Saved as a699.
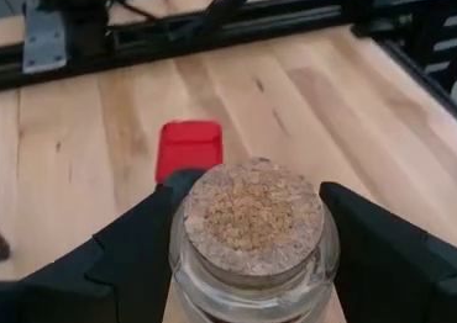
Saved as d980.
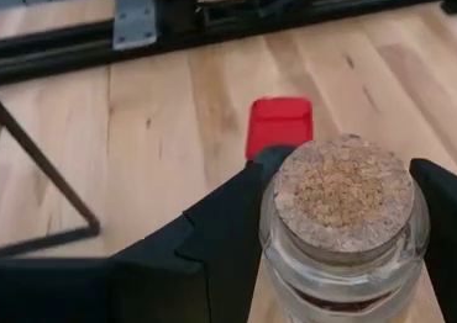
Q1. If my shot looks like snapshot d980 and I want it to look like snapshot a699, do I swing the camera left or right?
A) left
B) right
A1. B) right

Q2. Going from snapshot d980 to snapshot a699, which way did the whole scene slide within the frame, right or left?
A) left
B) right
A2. A) left

